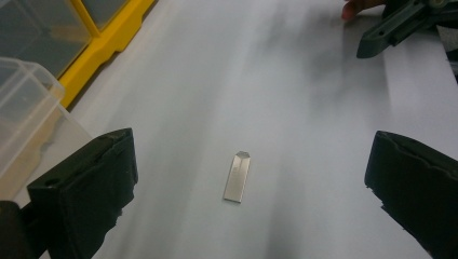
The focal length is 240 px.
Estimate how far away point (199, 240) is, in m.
0.15
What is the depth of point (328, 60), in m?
0.23
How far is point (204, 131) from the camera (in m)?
0.20
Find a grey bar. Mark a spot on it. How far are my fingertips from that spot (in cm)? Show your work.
Where the fingertips would meet: pixel (248, 145), depth ≈ 11.4 cm
Grey bar: pixel (241, 164), depth ≈ 17.8 cm
Ahead = object depth − fingertip depth = 17.8 − 11.4 = 6.4 cm
Right of the fingertips ≈ 0.0 cm
Down from the fingertips ≈ 1.9 cm
Total distance = √(ahead² + right² + down²) = √(6.4² + 0.0² + 1.9²) = 6.7 cm
